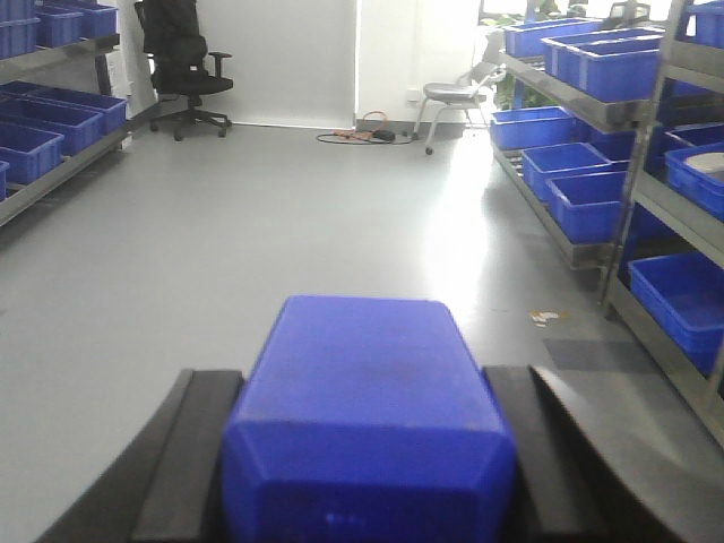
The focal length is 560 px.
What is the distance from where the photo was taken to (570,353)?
187.6 cm

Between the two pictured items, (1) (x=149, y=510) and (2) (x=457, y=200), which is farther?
(2) (x=457, y=200)

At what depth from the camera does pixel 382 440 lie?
0.250 ft

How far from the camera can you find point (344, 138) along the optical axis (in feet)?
14.460

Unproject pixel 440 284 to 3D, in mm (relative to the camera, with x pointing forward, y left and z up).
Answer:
(2286, -318, -134)

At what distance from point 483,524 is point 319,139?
4369mm

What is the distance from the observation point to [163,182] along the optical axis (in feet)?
10.822

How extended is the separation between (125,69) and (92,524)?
454.5 centimetres

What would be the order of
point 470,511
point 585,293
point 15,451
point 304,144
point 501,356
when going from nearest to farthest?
point 470,511 → point 15,451 → point 501,356 → point 585,293 → point 304,144

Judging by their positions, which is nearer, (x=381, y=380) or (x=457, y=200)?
(x=381, y=380)

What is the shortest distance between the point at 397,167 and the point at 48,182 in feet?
6.685

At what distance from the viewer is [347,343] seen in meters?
0.101

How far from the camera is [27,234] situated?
101.68 inches

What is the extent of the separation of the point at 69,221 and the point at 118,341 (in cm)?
116.5

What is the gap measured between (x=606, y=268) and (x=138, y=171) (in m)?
2.726

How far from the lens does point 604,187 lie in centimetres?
242.3

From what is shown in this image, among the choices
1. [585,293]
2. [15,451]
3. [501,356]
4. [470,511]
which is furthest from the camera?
[585,293]

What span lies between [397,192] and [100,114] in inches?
68.96

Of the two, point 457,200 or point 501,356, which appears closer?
point 501,356

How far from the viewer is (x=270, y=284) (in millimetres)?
2233

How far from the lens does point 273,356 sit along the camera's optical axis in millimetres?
96

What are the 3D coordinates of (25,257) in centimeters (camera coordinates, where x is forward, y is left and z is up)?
(237.0, 141.2, -2.4)

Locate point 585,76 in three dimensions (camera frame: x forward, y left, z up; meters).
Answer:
(2.149, -0.845, 0.667)
